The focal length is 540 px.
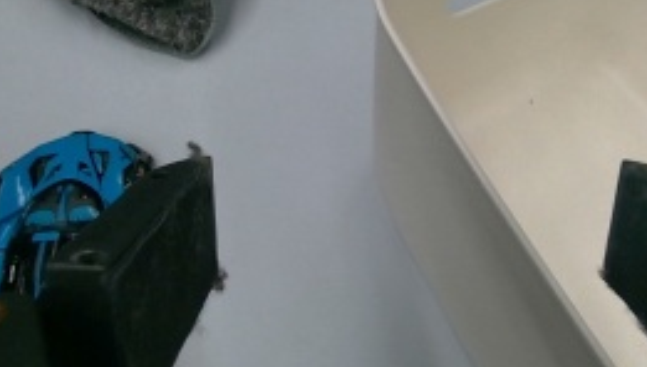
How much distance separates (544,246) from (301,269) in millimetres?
121

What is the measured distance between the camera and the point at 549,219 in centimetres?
26.9

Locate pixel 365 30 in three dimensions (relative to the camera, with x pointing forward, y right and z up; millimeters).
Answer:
(319, 26, 92)

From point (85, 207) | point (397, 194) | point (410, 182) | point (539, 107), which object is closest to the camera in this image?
point (410, 182)

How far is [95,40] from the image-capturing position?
32.3 centimetres

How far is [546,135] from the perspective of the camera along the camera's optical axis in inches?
11.27

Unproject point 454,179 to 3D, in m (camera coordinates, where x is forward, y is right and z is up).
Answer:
(0.144, 0.036, 0.001)

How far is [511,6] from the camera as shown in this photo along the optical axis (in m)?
0.236

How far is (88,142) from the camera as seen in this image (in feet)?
0.920

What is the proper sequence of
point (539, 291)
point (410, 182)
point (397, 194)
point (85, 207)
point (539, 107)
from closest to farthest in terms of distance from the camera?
1. point (539, 291)
2. point (410, 182)
3. point (397, 194)
4. point (85, 207)
5. point (539, 107)

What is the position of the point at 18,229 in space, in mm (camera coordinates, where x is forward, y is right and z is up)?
(258, -139, -21)

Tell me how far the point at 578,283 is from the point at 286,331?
14.2 cm

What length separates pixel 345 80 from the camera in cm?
30.7

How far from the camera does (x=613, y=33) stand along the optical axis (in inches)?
11.12

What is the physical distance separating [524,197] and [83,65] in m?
0.258

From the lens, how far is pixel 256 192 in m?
0.285

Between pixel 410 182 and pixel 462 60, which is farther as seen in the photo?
pixel 462 60

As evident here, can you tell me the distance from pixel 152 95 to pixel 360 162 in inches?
4.90

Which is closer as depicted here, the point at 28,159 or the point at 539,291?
the point at 539,291

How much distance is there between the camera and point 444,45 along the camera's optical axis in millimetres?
232

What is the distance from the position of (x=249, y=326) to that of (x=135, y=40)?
18.1 centimetres

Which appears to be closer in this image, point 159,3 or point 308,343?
point 308,343

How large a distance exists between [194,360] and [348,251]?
87mm
